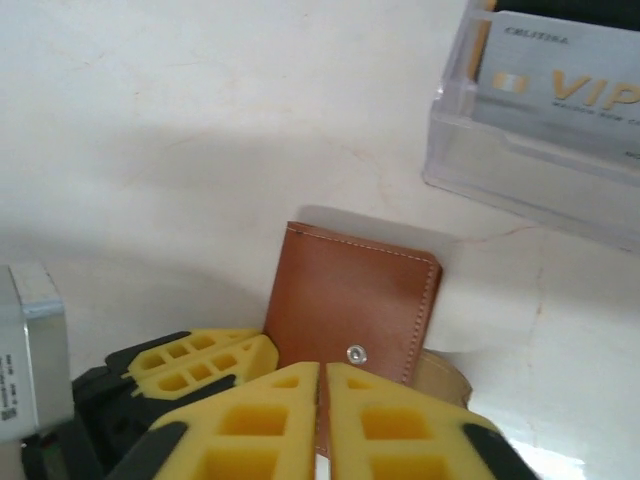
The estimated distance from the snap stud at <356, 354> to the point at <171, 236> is 0.130 metres.
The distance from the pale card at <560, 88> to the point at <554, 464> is 0.147 metres.
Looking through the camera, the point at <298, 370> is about 0.084 metres away.
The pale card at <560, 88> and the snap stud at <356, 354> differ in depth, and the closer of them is the pale card.
